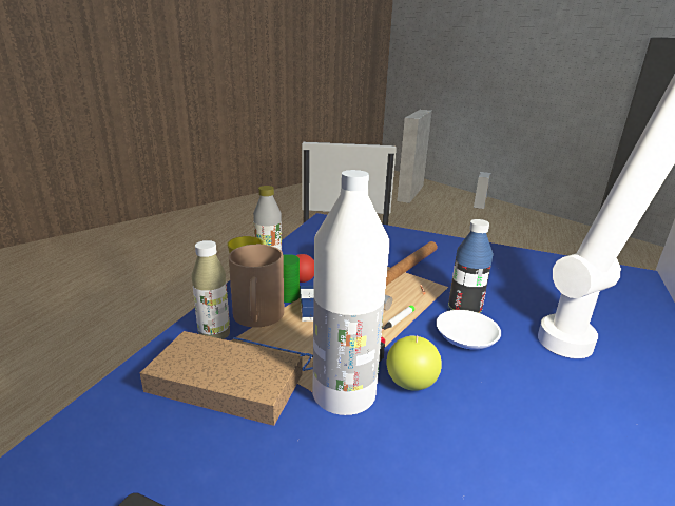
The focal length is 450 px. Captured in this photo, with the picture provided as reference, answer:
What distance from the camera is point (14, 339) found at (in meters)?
2.044

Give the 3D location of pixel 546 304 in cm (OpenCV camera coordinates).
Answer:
(40.0, 9.8, 86.6)

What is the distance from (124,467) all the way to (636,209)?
27.90 inches

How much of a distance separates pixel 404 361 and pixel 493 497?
185 millimetres

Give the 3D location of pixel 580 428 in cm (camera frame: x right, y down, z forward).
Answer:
(31.4, 22.7, 58.6)

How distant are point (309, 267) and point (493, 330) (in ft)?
1.159

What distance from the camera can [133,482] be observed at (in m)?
0.496

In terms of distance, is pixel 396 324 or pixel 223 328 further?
pixel 396 324

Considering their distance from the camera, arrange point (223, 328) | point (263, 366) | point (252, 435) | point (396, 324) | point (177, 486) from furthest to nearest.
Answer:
point (396, 324) > point (223, 328) > point (263, 366) > point (252, 435) > point (177, 486)

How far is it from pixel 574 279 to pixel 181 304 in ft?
6.753

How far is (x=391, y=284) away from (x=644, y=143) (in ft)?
1.599

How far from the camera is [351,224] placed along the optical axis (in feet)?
1.626

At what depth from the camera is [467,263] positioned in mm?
759

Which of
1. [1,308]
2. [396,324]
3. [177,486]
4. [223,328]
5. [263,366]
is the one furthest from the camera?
[1,308]

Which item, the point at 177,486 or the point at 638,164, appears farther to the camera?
the point at 638,164

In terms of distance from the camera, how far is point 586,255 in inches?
26.05

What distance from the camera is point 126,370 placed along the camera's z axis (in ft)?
2.160

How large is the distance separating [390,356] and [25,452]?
45.5 centimetres

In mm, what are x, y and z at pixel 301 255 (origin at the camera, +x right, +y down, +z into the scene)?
(-72, 5, 893)

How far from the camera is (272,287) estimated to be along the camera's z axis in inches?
29.37

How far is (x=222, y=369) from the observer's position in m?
0.614

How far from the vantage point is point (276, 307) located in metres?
0.769

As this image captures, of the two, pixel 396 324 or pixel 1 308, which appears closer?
pixel 396 324
